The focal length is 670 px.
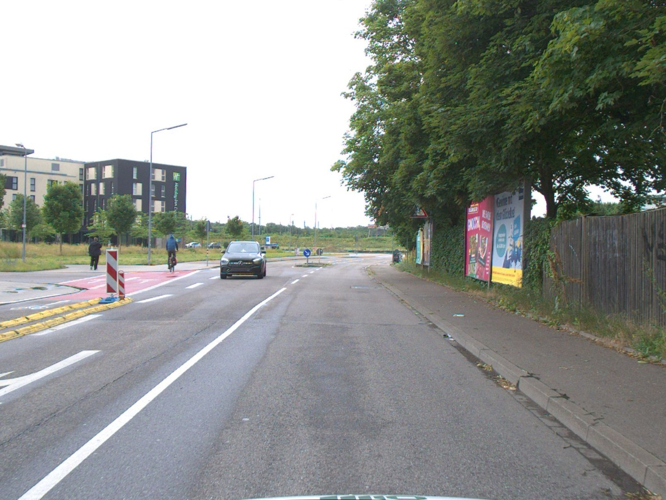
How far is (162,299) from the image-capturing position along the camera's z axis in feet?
57.8

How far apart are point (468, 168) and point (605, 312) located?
6143 millimetres

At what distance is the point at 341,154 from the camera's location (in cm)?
2968

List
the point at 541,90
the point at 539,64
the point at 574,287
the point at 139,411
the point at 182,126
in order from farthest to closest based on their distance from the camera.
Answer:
1. the point at 182,126
2. the point at 574,287
3. the point at 541,90
4. the point at 539,64
5. the point at 139,411

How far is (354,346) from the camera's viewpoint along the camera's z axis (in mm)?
10109

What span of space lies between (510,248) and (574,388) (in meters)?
11.9

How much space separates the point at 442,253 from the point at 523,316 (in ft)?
49.4

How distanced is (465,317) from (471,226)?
33.5ft

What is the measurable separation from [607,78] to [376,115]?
19486 millimetres

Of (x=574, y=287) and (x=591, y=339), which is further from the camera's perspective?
(x=574, y=287)

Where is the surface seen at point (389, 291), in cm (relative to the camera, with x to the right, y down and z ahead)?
(190, 133, 2261)

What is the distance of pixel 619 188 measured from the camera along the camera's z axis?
57.7ft

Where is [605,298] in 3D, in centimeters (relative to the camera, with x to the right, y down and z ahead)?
(491, 84, 1212)

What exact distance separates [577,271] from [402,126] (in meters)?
8.34

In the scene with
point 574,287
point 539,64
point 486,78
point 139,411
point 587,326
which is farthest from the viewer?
point 574,287

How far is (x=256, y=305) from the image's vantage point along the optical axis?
15597 mm

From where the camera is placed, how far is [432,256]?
103 ft

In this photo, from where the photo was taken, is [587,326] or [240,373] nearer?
[240,373]

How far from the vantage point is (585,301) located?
515 inches

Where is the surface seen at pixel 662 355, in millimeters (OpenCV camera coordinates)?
(4097, 1250, 8330)

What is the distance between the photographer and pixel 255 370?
8.09 m

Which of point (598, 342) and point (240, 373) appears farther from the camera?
point (598, 342)

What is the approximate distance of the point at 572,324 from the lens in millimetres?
11604
